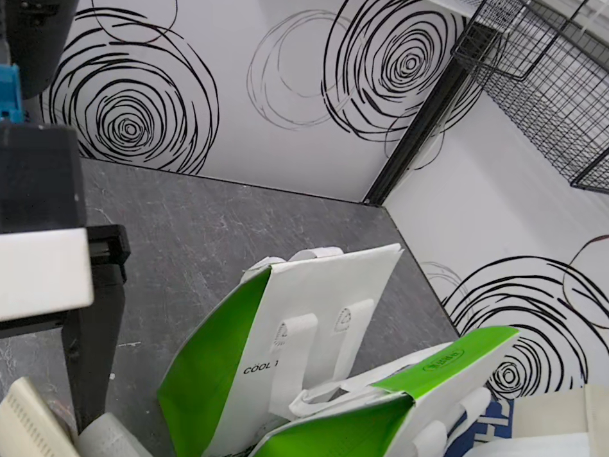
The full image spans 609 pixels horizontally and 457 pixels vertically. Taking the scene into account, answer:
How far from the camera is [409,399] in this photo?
0.859ft

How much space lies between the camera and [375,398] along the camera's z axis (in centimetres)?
24.7

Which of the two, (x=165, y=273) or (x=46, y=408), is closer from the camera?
(x=46, y=408)

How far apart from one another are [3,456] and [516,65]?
80.2 centimetres

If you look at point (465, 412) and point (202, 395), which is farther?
point (202, 395)

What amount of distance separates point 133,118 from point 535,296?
697 millimetres

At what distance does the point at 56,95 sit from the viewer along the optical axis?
2.151 ft

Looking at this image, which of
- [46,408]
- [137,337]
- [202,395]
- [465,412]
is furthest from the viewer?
[137,337]

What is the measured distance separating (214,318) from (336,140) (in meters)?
0.62

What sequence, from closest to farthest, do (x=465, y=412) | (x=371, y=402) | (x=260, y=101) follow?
(x=371, y=402), (x=465, y=412), (x=260, y=101)

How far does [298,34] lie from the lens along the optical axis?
738 mm

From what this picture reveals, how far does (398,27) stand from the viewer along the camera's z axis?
794mm

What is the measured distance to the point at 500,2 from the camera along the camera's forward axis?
72.7cm

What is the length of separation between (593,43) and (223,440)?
2.196 feet

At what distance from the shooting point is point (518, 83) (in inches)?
28.79

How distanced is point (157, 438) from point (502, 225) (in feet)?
2.08

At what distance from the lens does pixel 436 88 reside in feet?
2.92

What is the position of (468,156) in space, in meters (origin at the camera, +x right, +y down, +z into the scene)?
(0.289, -0.113, 0.858)

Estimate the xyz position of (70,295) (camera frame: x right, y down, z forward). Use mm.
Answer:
(-63, 17, 107)

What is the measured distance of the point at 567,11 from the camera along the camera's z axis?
0.69 metres

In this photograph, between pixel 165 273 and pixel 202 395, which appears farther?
pixel 165 273

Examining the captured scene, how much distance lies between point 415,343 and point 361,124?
409mm

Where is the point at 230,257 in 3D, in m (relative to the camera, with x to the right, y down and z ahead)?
(-0.116, 0.043, 0.640)
